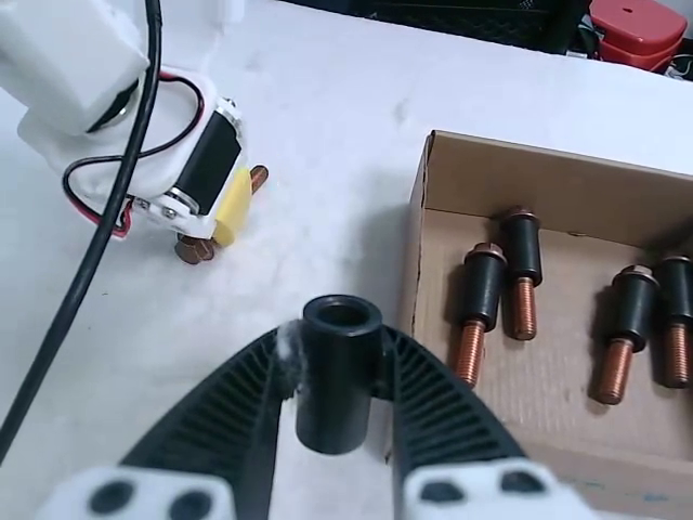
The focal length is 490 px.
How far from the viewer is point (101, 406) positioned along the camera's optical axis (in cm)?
19.9

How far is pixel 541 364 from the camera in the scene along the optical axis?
22.5cm

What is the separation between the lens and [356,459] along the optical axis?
196mm

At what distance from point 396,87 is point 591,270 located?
0.20m

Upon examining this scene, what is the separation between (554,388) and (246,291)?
0.15 m

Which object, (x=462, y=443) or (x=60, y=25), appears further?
(x=60, y=25)

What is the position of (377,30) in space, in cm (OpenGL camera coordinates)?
(1.9, 20.0, -42.7)

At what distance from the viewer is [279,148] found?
1.031ft

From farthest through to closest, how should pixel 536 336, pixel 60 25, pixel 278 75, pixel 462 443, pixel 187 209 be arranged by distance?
pixel 278 75, pixel 536 336, pixel 187 209, pixel 60 25, pixel 462 443

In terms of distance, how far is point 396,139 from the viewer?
1.099ft

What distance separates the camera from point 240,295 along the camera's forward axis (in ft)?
0.79

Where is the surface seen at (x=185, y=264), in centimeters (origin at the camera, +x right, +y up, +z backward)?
(-8.6, -0.2, -24.8)

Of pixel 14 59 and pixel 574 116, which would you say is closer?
pixel 14 59

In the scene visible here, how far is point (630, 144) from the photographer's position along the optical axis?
0.36 meters

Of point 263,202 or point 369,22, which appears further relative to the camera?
point 369,22

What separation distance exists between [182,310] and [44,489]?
0.09m

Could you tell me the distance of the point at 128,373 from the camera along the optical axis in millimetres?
209

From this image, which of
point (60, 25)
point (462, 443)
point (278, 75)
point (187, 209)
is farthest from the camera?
point (278, 75)

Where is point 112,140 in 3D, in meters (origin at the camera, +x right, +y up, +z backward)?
(-0.081, 0.040, -0.164)

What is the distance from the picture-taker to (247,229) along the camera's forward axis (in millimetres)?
267

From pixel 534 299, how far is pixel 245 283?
141 millimetres

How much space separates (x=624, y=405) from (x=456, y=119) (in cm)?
22.3

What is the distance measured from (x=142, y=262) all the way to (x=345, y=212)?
4.41 inches
